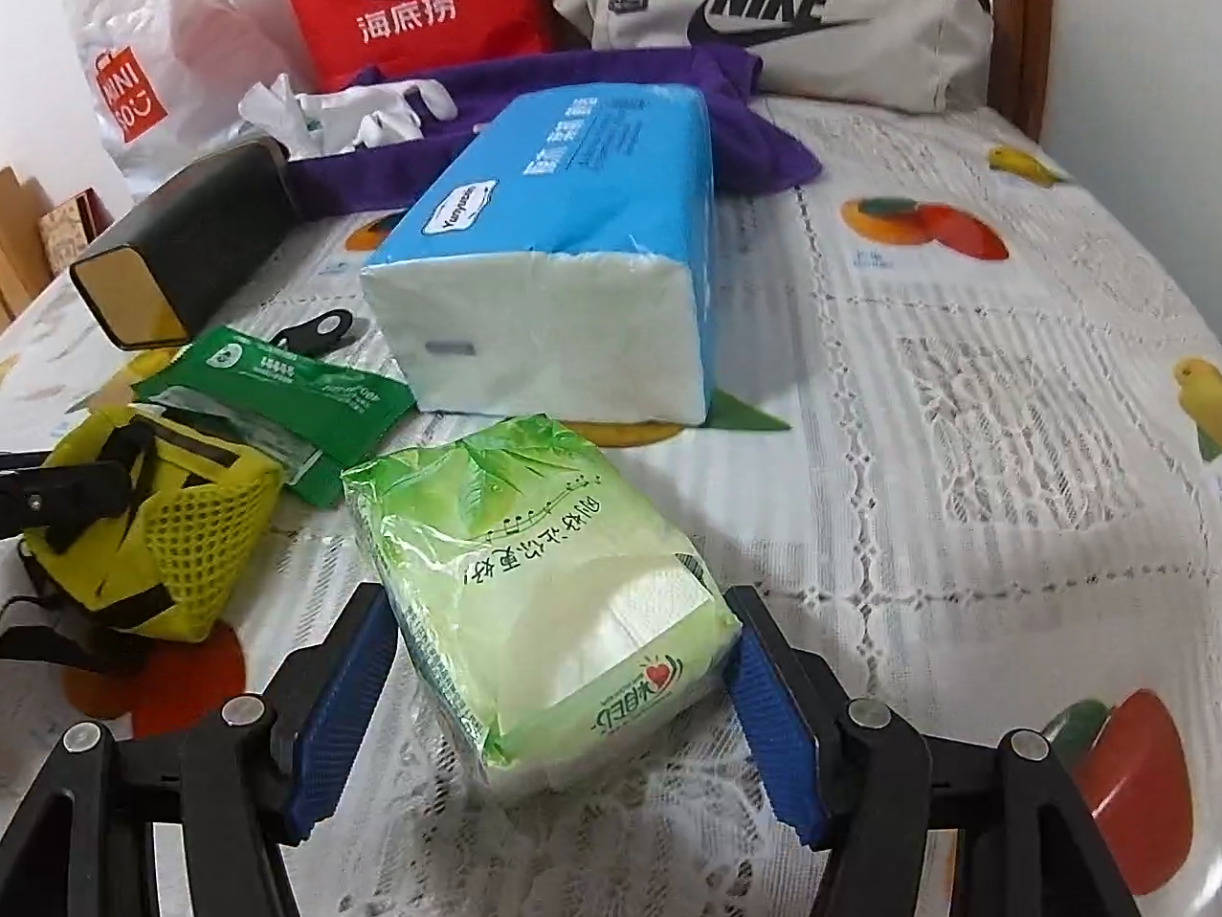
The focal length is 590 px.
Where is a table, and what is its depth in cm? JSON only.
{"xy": [1024, 387], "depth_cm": 14.9}
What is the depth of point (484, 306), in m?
0.146
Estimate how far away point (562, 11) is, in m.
0.406
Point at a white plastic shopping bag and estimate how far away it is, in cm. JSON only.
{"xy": [153, 42], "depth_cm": 34.2}
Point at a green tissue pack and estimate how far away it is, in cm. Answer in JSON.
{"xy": [545, 597], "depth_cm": 10.1}
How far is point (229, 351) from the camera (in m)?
0.216
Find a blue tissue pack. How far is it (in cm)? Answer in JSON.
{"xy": [555, 243], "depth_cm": 13.3}
